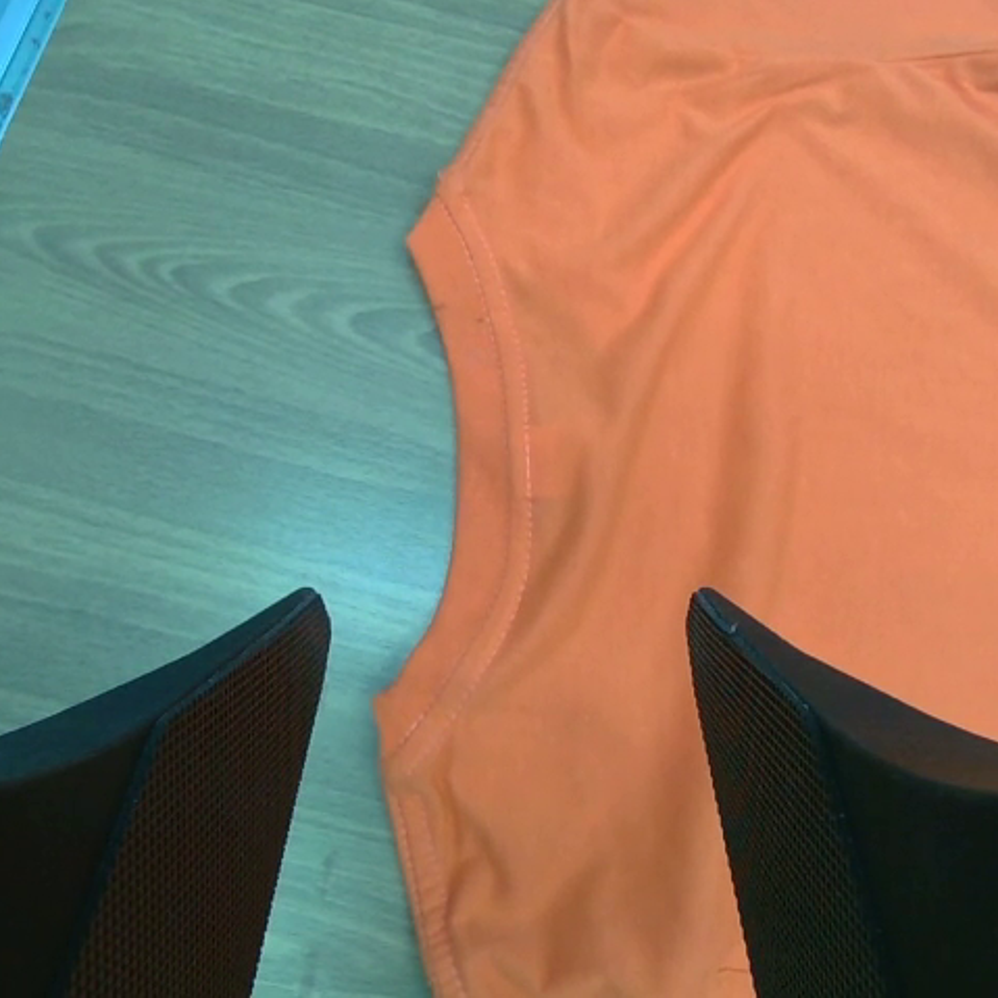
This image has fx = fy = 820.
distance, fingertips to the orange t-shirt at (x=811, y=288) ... 23.5 cm.
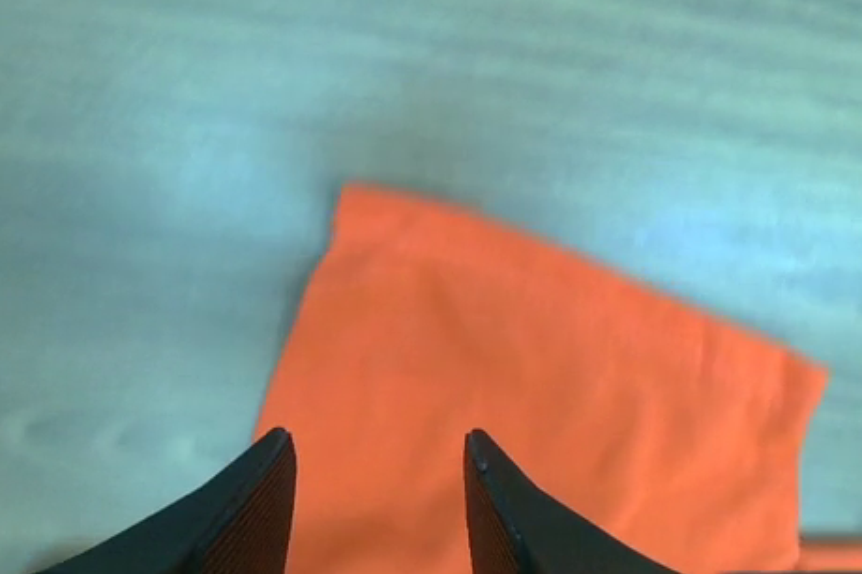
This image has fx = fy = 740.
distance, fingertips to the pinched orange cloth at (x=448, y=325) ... 7.4 cm.
